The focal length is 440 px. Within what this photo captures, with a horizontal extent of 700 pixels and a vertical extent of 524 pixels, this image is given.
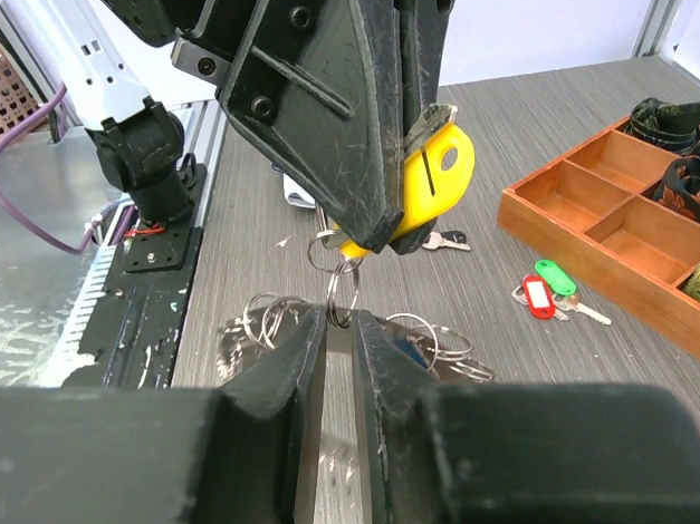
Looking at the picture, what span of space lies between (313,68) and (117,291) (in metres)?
0.431

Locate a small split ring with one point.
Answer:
(342, 296)

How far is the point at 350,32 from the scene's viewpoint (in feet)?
0.399

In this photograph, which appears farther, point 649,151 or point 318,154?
point 649,151

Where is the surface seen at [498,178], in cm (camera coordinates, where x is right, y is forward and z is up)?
(18.4, 54.4, 10.3)

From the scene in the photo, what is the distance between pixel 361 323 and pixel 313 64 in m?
0.081

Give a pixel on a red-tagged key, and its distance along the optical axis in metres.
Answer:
(536, 296), 0.415 metres

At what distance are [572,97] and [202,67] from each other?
2.166 feet

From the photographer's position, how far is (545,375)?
36.6cm

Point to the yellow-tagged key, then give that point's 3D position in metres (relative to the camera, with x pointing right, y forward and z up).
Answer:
(438, 171), at (0.020, 0.101, 0.021)

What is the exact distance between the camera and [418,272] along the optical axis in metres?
0.457

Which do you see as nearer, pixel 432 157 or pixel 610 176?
pixel 432 157

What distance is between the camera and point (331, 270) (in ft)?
1.539

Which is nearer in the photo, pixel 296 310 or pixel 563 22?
pixel 296 310

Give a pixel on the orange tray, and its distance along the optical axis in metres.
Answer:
(557,232), 0.419 metres

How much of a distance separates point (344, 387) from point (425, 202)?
11.91 inches

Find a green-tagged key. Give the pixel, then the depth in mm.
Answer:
(555, 273), 429 mm

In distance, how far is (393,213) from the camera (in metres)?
0.102

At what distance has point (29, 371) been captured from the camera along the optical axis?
1.378 ft

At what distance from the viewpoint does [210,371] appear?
0.402 metres

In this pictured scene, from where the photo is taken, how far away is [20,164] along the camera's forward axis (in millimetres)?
699

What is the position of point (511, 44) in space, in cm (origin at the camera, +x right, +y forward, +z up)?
(27.1, 73.3, 36.5)
